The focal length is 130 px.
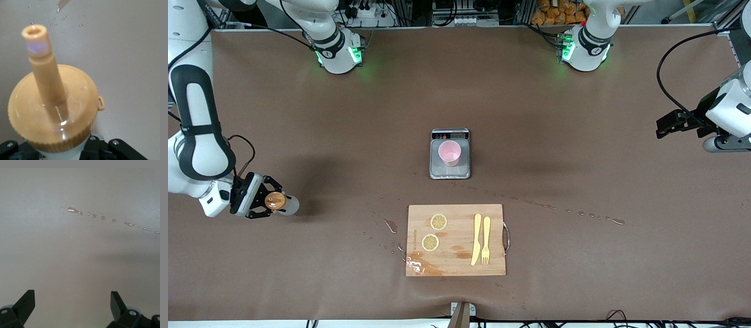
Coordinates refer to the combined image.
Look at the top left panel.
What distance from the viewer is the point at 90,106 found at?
3.02 inches

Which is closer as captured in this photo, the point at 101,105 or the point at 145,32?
the point at 101,105

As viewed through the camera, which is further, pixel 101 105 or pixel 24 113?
pixel 101 105

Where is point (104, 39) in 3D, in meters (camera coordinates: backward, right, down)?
(-0.312, 0.059, -0.098)

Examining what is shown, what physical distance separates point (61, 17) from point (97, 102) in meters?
0.321

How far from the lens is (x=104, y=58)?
293 mm

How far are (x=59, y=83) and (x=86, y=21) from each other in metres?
0.306

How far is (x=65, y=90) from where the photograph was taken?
78 mm

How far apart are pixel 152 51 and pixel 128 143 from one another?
0.203 metres

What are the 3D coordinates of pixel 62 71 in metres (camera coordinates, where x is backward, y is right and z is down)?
(-0.088, -0.012, -0.006)

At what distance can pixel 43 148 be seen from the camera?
7.4 cm

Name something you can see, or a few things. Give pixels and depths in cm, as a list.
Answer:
- orange cap [53, 110]: 7.2 cm

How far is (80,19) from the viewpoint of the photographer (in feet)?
1.106

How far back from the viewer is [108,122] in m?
0.244

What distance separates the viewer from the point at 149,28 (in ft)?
1.040

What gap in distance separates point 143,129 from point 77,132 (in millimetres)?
213

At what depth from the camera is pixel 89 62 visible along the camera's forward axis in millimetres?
290

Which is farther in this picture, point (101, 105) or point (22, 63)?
point (22, 63)
